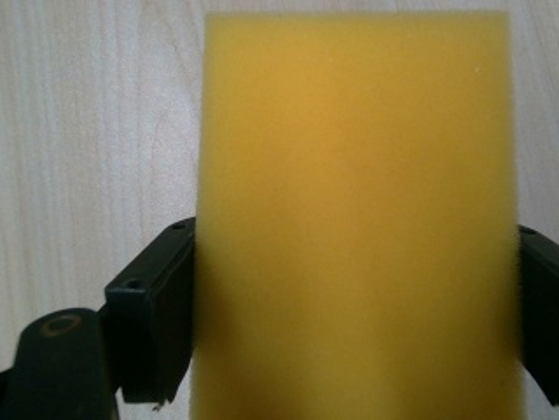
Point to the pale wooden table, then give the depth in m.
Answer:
[70, 132], 0.127 m

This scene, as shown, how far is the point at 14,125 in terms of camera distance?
130 millimetres

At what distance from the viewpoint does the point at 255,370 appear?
0.07 meters

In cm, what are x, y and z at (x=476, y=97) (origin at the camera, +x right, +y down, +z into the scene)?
(3.8, -2.2, 7.1)

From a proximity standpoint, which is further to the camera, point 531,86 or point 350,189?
point 531,86

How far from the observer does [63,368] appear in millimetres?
55

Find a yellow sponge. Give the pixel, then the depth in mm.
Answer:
(357, 210), 72 mm

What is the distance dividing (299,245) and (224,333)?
2.3 centimetres

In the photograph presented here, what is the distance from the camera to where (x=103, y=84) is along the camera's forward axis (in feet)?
0.42

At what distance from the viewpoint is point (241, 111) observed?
3.04 inches

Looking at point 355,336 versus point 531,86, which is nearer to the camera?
point 355,336

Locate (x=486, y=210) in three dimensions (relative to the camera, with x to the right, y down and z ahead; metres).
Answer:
(0.041, 0.000, 0.072)

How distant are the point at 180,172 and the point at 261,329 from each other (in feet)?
0.21

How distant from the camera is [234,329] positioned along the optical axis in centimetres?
7.6

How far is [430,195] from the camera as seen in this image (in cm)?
7.1

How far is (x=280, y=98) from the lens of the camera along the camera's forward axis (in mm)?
75

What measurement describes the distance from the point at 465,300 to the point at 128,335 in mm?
61

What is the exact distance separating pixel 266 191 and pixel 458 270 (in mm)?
40

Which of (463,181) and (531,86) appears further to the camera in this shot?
(531,86)
